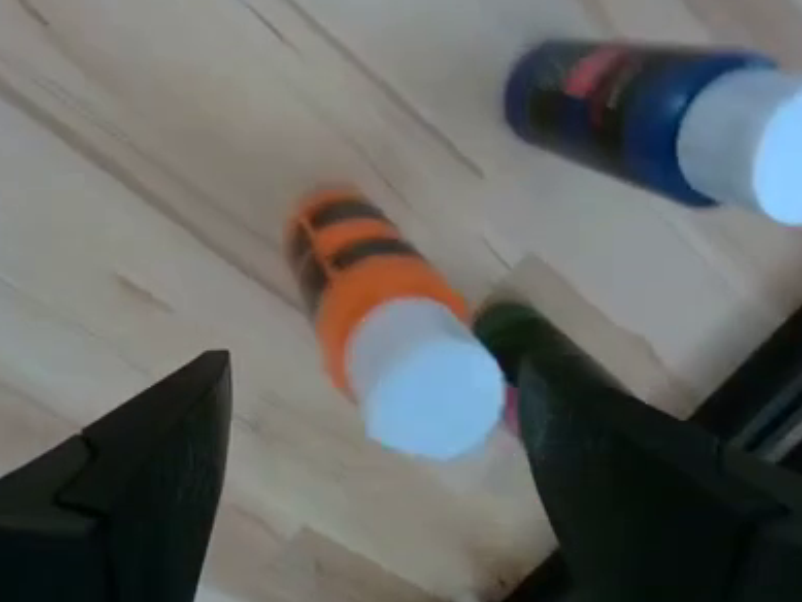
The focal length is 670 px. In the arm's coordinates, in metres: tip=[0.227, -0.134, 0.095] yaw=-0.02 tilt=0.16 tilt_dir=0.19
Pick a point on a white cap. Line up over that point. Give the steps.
White cap: at (780, 132)
Going straight down, the gripper lands at: (339, 296)
Gap right in the image ~ 0.073 m
Gap up in the image ~ 0.038 m
Image right, in the arm's axes = (cos(yaw), sin(yaw)) = (cos(-0.02), sin(-0.02)) = (1.000, -0.020)
Image up, in the arm's axes = (-sin(yaw), cos(yaw)) = (0.020, 1.000)
Move = gap right * image right + gap up * image up = 0.073 * (1.000, -0.020) + 0.038 * (0.020, 1.000) = (0.074, 0.037) m
New position = tip + move = (0.227, -0.134) + (0.074, 0.037) = (0.301, -0.097) m
Distance to move = sqrt(0.074**2 + 0.037**2) = 0.083 m
Lined up before moving (within 0.02 m)? 0.083 >= 0.02, so no
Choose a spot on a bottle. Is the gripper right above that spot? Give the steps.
Bottle: at (716, 128)
Going straight down, the gripper lands at: (339, 296)
Gap right in the image ~ 0.069 m
Gap up in the image ~ 0.038 m
Image right, in the arm's axes = (cos(yaw), sin(yaw)) = (cos(-0.02), sin(-0.02)) = (1.000, -0.020)
Image up, in the arm's axes = (-sin(yaw), cos(yaw)) = (0.020, 1.000)
Move = gap right * image right + gap up * image up = 0.069 * (1.000, -0.020) + 0.038 * (0.020, 1.000) = (0.070, 0.037) m
New position = tip + move = (0.227, -0.134) + (0.070, 0.037) = (0.297, -0.097) m
Distance to move = sqrt(0.070**2 + 0.037**2) = 0.079 m
Lined up (within 0.02 m)? 0.079 >= 0.02, so no
